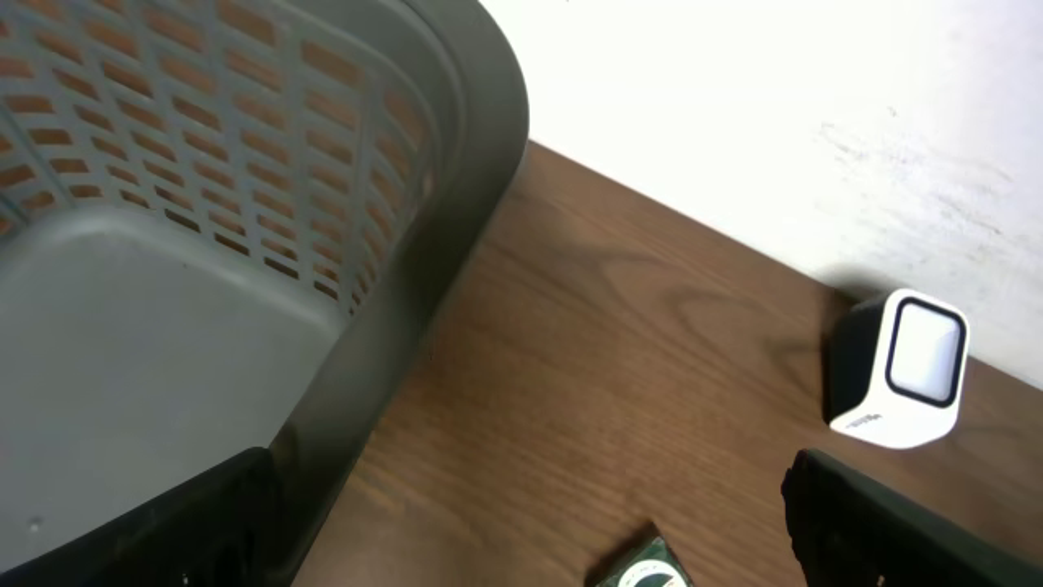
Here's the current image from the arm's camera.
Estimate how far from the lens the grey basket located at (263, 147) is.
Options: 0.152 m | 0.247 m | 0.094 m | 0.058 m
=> 0.247 m
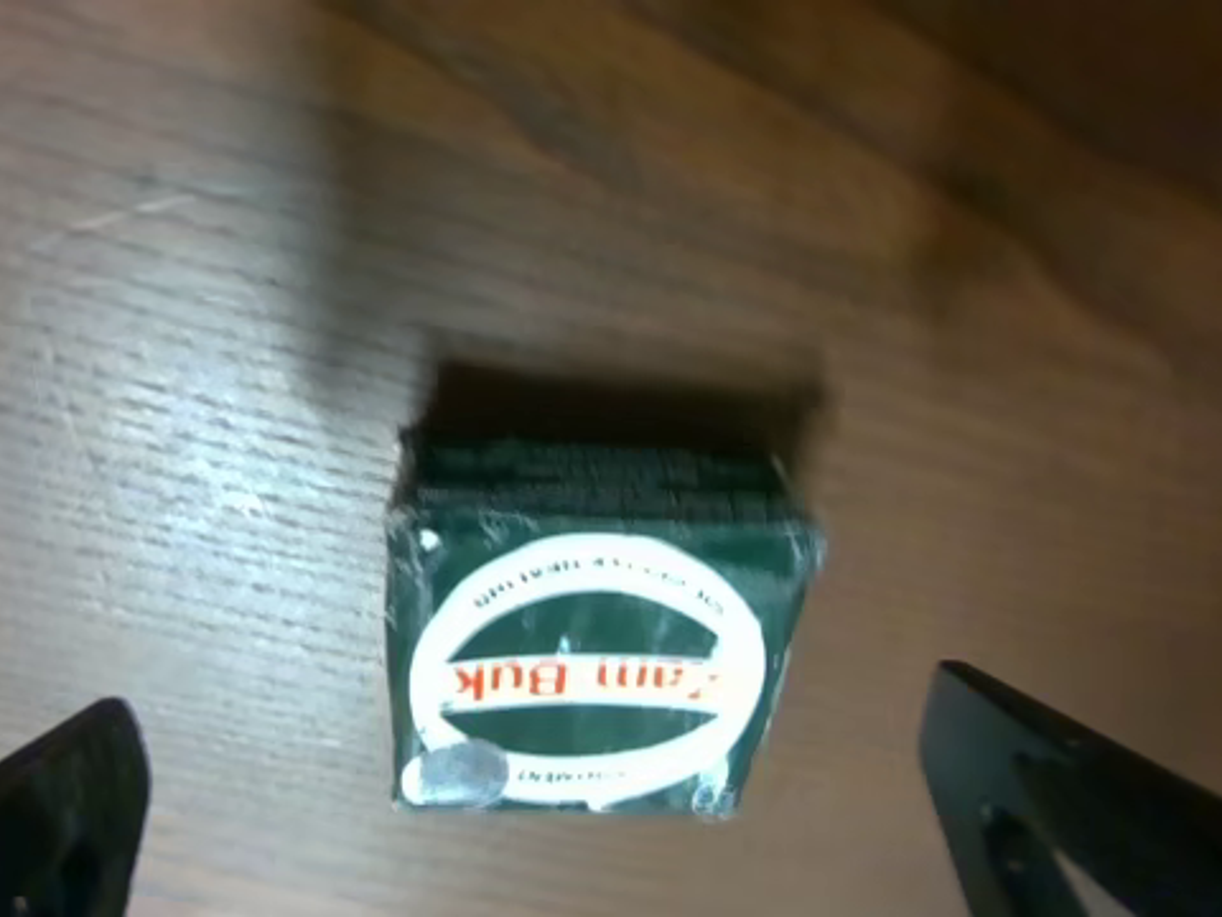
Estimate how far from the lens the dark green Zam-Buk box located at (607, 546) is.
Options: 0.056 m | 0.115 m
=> 0.115 m
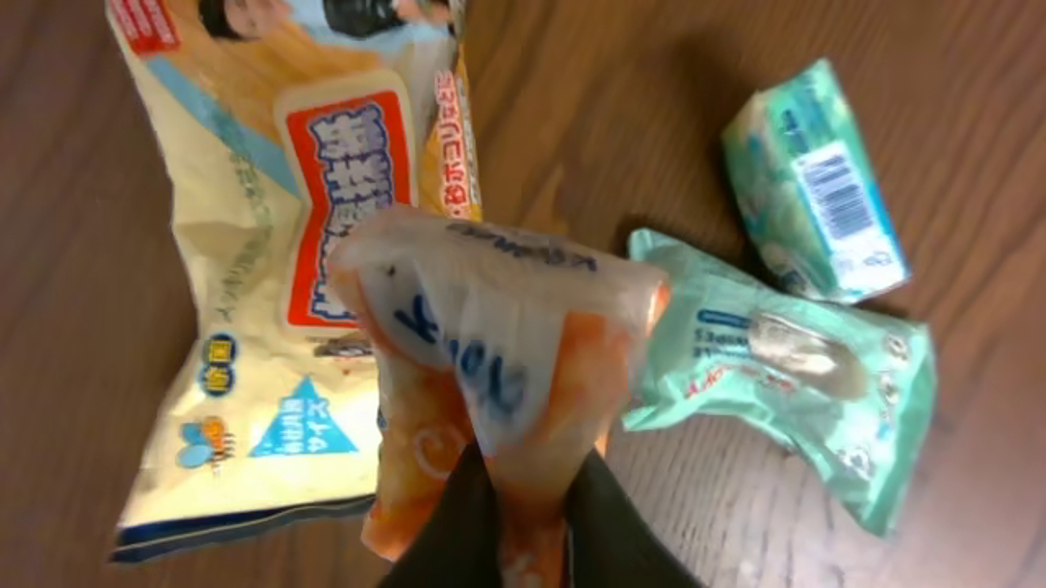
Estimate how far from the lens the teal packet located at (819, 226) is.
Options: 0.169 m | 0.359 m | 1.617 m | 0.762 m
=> 0.169 m
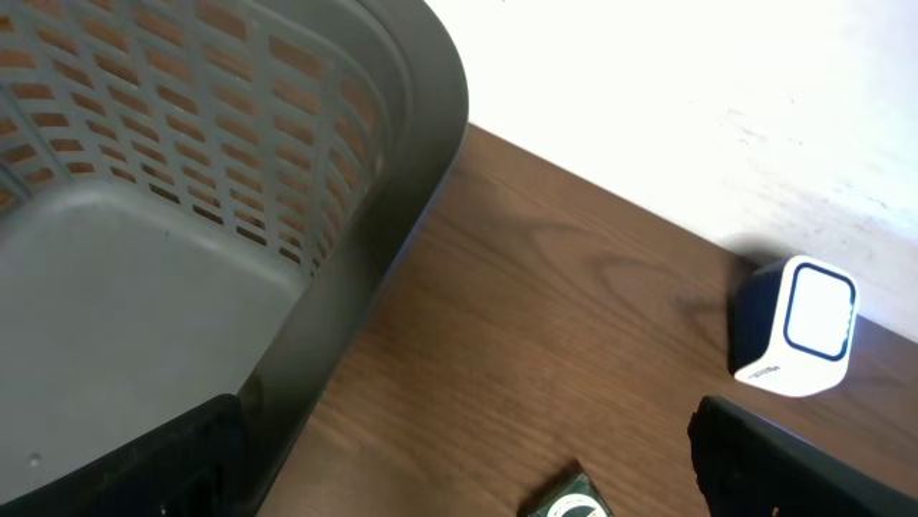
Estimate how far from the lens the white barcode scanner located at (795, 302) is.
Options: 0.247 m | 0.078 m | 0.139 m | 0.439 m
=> 0.439 m
